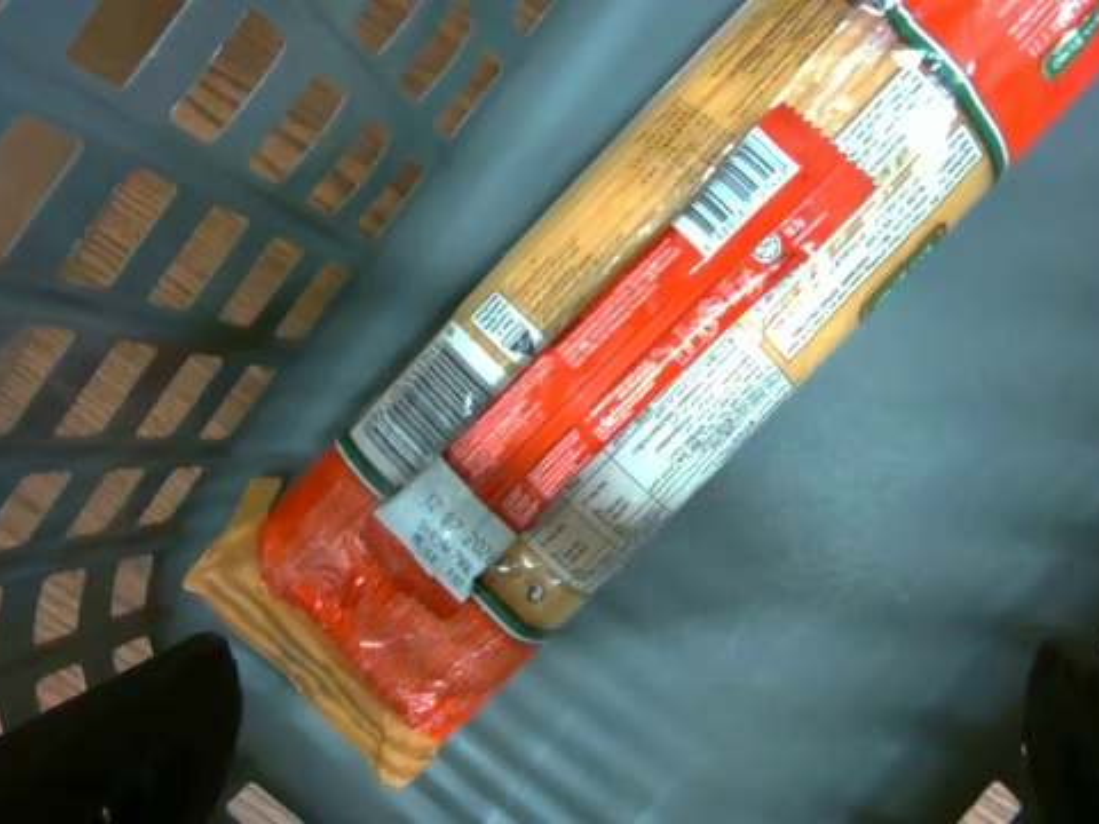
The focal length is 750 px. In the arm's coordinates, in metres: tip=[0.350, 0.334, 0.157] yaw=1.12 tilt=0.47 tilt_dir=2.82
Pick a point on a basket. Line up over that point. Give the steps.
Basket: pixel (21, 273)
Spot straight below the gripper: (638, 542)
Error right in the picture ~ -0.105 m
Error up in the picture ~ 0.057 m
Picture right, in the arm's axes = (cos(yaw), sin(yaw)) = (cos(1.12), sin(1.12)) = (0.436, 0.900)
Picture up, in the arm's axes = (-sin(yaw), cos(yaw)) = (-0.900, 0.436)
Move = error right * picture right + error up * picture up = -0.105 * (0.436, 0.900) + 0.057 * (-0.900, 0.436) = (-0.097, -0.070) m
Goal = tip + move = (0.350, 0.334) + (-0.097, -0.070) = (0.253, 0.264) m
Distance to move = sqrt((-0.097)**2 + (-0.070)**2) = 0.120 m
Lined up before moving (within 0.02 m)? 0.120 >= 0.02, so no
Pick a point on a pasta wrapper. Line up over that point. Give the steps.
Pasta wrapper: pixel (662, 392)
Spot straight below the gripper: (638, 542)
Error right in the picture ~ 0.006 m
Error up in the picture ~ 0.041 m
Picture right, in the arm's axes = (cos(yaw), sin(yaw)) = (cos(1.12), sin(1.12)) = (0.436, 0.900)
Picture up, in the arm's axes = (-sin(yaw), cos(yaw)) = (-0.900, 0.436)
Move = error right * picture right + error up * picture up = 0.006 * (0.436, 0.900) + 0.041 * (-0.900, 0.436) = (-0.034, 0.023) m
Goal = tip + move = (0.350, 0.334) + (-0.034, 0.023) = (0.316, 0.357) m
Distance to move = sqrt((-0.034)**2 + 0.023**2) = 0.041 m
Lined up before moving (within 0.02 m)? 0.041 >= 0.02, so no
